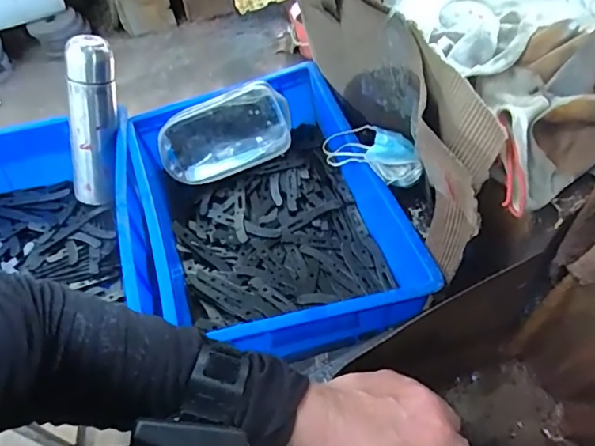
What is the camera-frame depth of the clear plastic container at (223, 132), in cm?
75.7
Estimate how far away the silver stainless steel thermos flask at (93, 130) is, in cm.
73.1
